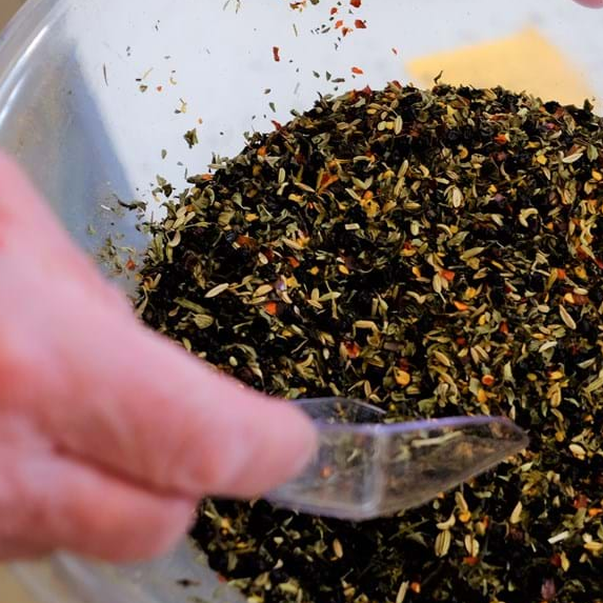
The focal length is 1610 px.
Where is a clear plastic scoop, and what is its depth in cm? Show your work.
Pixel: (390, 459)
Opposite edges: (264, 497), (526, 437)
Size in pixels = sqrt((526 - 264)^2 + (497 - 437)^2) = 269 px
Real size ≈ 6.5 cm
Depth = focal length * real size / size in pixels = 1610 * 6.5 / 269 = 38.9 cm
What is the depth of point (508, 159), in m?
0.47
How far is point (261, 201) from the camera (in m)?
0.46
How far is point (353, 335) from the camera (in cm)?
43.4
